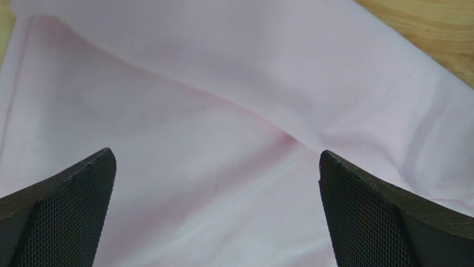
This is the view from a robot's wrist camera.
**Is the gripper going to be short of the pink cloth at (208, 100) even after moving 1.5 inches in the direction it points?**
Yep.

